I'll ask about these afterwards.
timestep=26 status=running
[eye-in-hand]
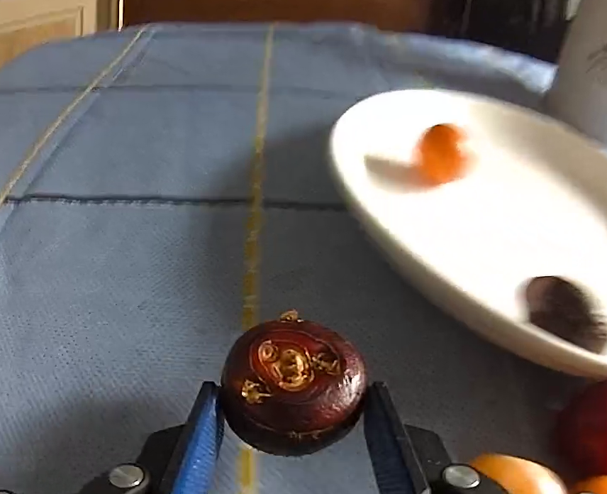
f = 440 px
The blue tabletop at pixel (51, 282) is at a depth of 17.7 cm.
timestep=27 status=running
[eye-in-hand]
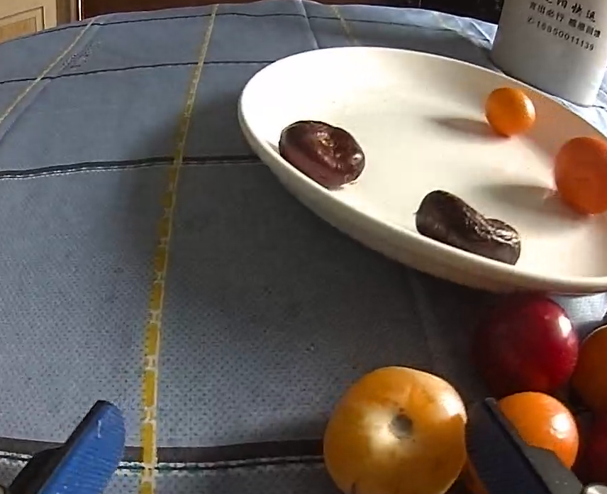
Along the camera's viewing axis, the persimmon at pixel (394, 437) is 10.4 cm out.
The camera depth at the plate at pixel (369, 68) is 30.9 cm.
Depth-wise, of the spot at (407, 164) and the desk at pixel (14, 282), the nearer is the desk at pixel (14, 282).
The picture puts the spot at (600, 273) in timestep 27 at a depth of 17.8 cm.
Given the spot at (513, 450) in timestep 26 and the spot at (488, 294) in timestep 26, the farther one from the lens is the spot at (488, 294) in timestep 26.
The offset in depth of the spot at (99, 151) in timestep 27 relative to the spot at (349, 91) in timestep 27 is -5.2 cm.
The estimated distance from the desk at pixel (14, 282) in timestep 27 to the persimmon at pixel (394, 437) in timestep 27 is 17.2 cm.
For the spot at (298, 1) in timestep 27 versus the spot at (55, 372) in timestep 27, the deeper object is the spot at (298, 1) in timestep 27.
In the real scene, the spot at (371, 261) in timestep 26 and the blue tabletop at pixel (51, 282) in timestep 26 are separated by 15.3 cm, point to point.
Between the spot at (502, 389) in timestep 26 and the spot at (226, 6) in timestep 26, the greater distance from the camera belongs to the spot at (226, 6) in timestep 26.
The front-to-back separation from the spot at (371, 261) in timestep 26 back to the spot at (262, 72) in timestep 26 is 17.8 cm.
